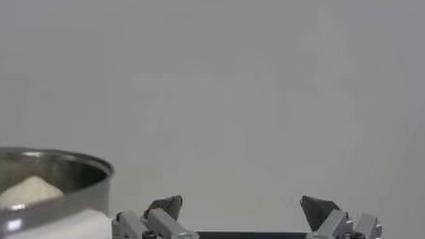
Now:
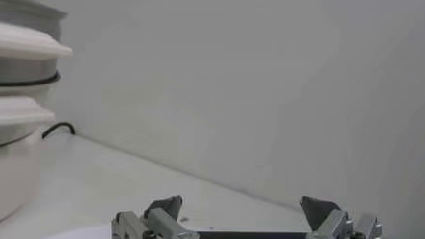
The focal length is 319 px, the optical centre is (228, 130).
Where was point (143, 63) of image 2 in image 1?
[185, 173]
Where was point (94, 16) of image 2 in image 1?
[133, 135]
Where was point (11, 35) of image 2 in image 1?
[71, 238]
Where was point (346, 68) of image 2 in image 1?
[396, 153]
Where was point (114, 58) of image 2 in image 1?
[157, 171]
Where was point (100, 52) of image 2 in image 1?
[143, 167]
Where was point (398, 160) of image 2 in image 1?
out of view
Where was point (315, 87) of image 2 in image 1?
[365, 176]
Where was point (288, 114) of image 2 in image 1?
[342, 207]
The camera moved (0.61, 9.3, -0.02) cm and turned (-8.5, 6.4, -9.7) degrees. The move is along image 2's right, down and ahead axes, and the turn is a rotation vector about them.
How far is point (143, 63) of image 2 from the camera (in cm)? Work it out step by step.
Match in image 1: (185, 173)
Lens distortion: small
Corrected for the turn = (185, 173) rotated by (8.5, -6.4, 9.7) degrees = (146, 115)
Shift in y = 115 - 63 = 52 px
Pixels from centre = 115 - 130 = -15 px
Depth = (focal length × move down - pixels from centre × move ahead) / shift = (319 × 9.3 - (-15) × (-0.02)) / 52 = (2966.7 - 0.3) / 52 = 2966.4 / 52 = 57.0 cm
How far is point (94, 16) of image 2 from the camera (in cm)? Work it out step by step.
Match in image 1: (133, 135)
Lens distortion: small
Corrected for the turn = (133, 135) rotated by (8.5, -6.4, 9.7) degrees = (96, 67)
Shift in y = 67 - 16 = 51 px
Pixels from centre = 67 - 130 = -63 px
Depth = (focal length × move down - pixels from centre × move ahead) / shift = (319 × 9.3 - (-63) × (-0.02)) / 51 = (2966.7 - 1.26) / 51 = 2965.44 / 51 = 58.1 cm
